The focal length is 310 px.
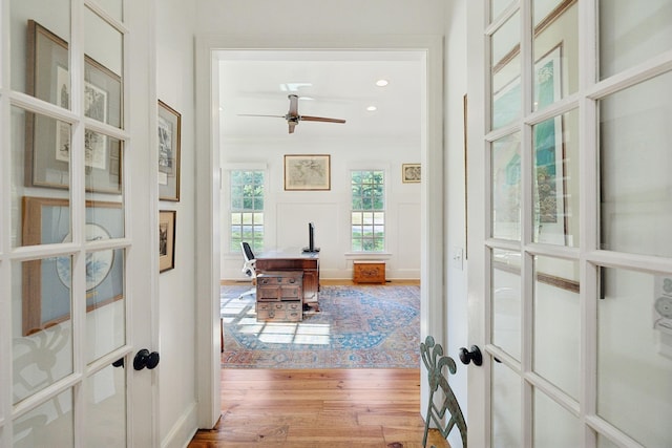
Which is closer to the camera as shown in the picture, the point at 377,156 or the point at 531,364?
the point at 531,364

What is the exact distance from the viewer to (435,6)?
1.91m

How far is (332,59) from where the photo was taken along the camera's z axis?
6.66 ft

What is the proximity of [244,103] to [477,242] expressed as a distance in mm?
4283

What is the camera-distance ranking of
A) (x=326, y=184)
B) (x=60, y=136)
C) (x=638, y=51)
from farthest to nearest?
(x=326, y=184), (x=60, y=136), (x=638, y=51)

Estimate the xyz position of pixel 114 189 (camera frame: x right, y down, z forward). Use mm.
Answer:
(-678, -106, 945)

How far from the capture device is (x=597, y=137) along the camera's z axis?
626 millimetres

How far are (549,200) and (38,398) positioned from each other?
1289mm

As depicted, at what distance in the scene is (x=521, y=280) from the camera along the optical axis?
85 centimetres

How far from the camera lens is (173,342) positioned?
1.68 meters

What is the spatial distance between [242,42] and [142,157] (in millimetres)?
1269

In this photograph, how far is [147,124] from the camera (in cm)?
104

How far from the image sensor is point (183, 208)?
5.89 ft

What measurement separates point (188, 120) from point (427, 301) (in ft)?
6.10

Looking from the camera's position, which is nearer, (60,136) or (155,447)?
(60,136)

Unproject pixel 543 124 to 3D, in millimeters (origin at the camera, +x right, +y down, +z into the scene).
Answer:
(534, -257, 793)

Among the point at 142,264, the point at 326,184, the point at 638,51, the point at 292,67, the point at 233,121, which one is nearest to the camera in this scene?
the point at 638,51

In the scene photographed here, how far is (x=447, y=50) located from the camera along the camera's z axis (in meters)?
1.87

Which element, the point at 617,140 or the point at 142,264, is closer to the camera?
the point at 617,140

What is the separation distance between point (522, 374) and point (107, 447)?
1183mm

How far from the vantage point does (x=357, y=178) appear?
6.61 metres

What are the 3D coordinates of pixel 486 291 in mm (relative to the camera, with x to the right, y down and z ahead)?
(490, 219, 1003)

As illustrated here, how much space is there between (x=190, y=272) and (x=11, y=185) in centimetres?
131
